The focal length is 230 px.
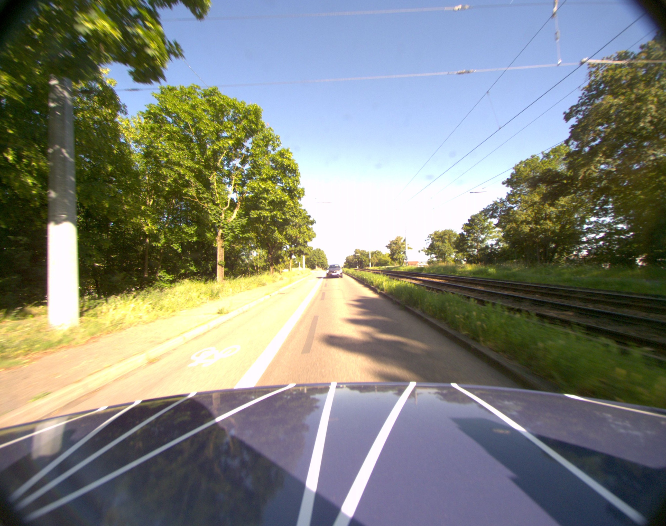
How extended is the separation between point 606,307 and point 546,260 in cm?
2638

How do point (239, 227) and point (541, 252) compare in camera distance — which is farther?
point (541, 252)

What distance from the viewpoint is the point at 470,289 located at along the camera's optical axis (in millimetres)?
11467

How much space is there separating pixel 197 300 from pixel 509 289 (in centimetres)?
1466

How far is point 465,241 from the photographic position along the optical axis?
40063 mm

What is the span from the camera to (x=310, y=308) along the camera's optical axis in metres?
8.86

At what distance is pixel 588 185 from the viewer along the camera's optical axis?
12.3 meters

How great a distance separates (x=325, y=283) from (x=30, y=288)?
15.2 metres

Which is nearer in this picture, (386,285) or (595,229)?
(386,285)

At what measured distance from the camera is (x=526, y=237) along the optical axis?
2844 cm

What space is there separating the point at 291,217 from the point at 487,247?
34066 mm

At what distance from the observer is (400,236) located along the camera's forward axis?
201 ft

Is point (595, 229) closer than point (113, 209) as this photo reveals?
No

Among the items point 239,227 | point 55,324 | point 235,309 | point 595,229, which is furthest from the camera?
point 595,229

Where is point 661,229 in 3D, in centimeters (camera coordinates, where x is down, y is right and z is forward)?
(-189, 1737, 1243)

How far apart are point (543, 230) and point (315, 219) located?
25.8 m

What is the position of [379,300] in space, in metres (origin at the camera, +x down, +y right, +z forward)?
(1.51, 1.96, 10.17)

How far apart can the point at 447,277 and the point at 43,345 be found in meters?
20.6

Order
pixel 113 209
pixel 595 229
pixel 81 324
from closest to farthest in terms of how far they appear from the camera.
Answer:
pixel 81 324 → pixel 113 209 → pixel 595 229

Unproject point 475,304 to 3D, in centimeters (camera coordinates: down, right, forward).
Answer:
(125, 459, 758)

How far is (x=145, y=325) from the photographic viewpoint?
6.51m

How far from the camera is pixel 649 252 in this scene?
19.4 metres

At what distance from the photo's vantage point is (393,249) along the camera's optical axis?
200 feet
